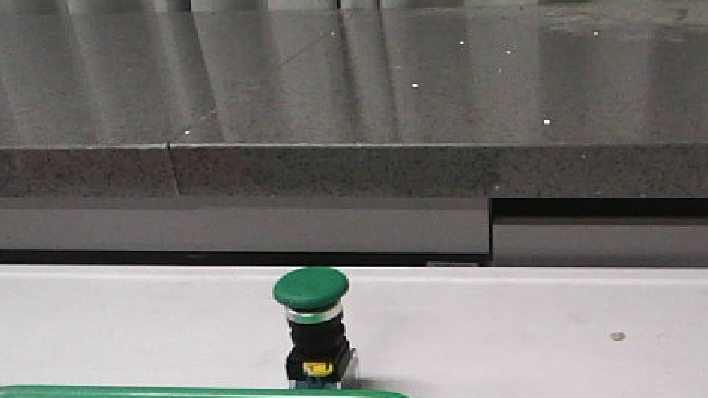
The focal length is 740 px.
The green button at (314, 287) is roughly 3.6 centimeters across.
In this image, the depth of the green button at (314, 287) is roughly 37.7 centimeters.
